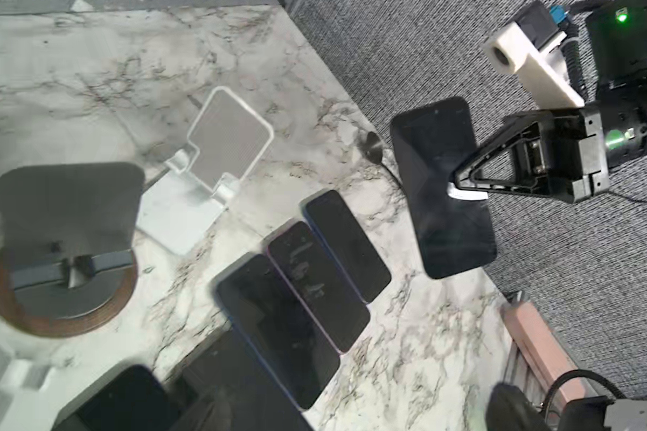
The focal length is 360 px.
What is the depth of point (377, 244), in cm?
53.2
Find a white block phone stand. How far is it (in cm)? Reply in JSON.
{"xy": [186, 200], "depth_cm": 37.5}
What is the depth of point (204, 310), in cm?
34.3
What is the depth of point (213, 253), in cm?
37.5
